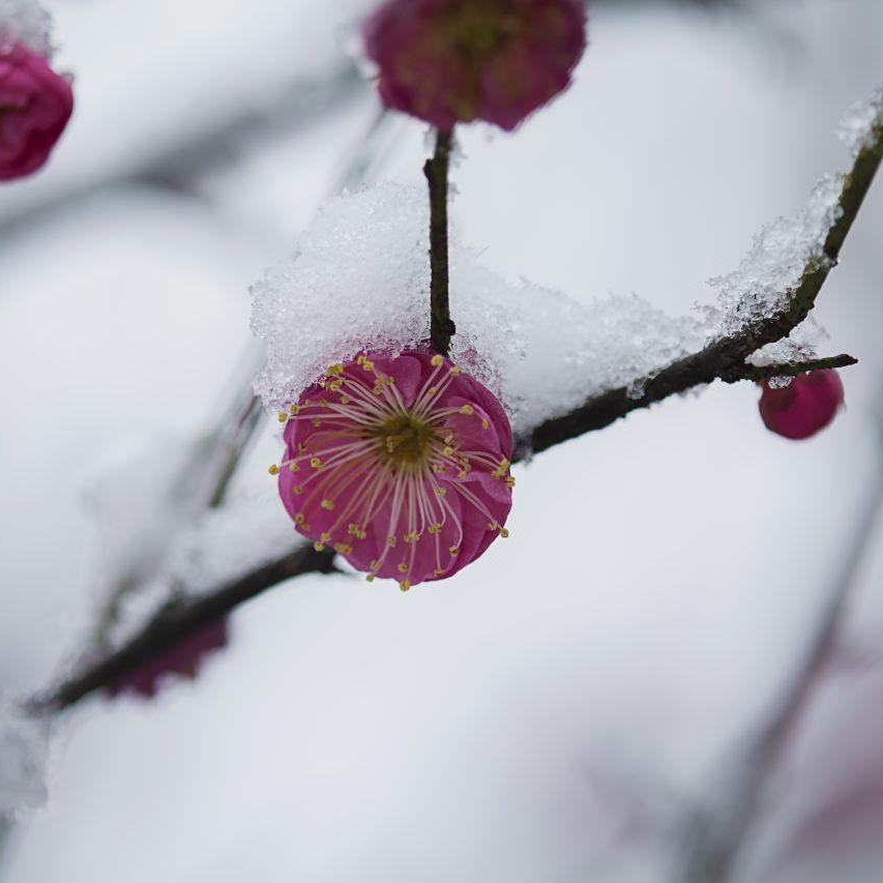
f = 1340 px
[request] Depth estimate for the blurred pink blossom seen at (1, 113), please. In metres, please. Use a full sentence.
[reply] The distance between the lens and the blurred pink blossom seen at (1, 113) is 0.156m.
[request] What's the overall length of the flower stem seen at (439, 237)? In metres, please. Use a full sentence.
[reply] From one end to the other, the flower stem seen at (439, 237) is roughly 0.018m.
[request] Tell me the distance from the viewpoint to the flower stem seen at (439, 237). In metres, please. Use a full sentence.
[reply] The distance from the camera to the flower stem seen at (439, 237) is 0.106m.
